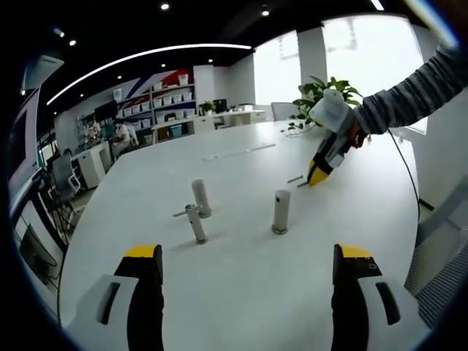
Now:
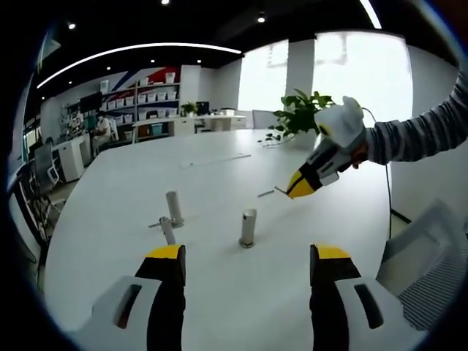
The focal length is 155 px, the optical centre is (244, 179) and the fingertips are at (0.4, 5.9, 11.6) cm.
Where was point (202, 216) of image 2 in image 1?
[231, 206]
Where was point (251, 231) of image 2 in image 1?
[285, 215]
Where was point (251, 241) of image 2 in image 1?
[285, 227]
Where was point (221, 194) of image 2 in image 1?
[249, 182]
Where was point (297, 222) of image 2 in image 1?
[325, 208]
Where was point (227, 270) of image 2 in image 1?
[260, 259]
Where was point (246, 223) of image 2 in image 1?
[279, 206]
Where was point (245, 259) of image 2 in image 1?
[278, 246]
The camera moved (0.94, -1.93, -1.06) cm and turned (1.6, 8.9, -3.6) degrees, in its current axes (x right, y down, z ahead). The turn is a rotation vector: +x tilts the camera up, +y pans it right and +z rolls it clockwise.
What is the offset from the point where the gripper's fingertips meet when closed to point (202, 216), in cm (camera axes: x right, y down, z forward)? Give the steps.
Match in image 1: (231, 206)
Lens distortion: small
With the camera's turn undone = (231, 206) rotated by (-1.6, -8.9, 3.6) degrees = (204, 210)
Shift in y = 210 - 216 = -6 px, too small to triangulate
Estimated depth: about 28.7 cm
Right of the camera: about -8.2 cm
Down from the camera: about 7.3 cm
From the fingertips = (right, down, depth) - fingertips = (-8.2, 7.3, 28.7) - (0.4, 5.9, 11.6) = (-8.6, 1.4, 17.1) cm
Between the fingers? no
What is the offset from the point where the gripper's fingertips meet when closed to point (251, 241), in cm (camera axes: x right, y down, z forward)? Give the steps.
Match in image 1: (285, 227)
Lens distortion: small
With the camera's turn undone = (285, 227) rotated by (-1.6, -8.9, 3.6) degrees = (257, 232)
Shift in y = 232 - 241 = -9 px, too small to triangulate
Estimated depth: about 23.0 cm
Right of the camera: about 1.2 cm
Down from the camera: about 9.8 cm
From the fingertips = (right, down, depth) - fingertips = (1.2, 9.8, 23.0) - (0.4, 5.9, 11.6) = (0.8, 3.9, 11.4) cm
Between the fingers? no
